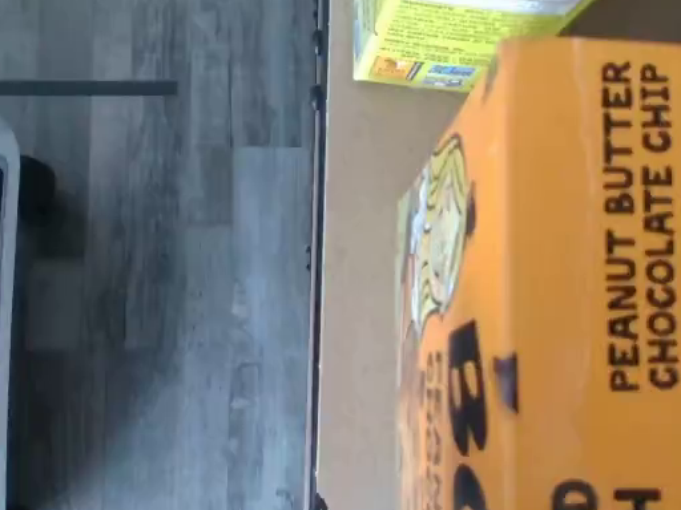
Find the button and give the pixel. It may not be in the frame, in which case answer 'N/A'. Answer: N/A
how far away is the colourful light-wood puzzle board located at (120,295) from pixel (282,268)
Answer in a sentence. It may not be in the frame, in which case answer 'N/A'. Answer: N/A
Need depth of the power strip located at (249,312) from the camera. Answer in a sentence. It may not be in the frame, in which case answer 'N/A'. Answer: N/A
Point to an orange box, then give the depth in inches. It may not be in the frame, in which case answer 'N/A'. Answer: (592,312), 4.4 in
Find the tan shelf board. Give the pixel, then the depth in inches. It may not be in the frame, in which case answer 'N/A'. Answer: (359,312), 10.2 in
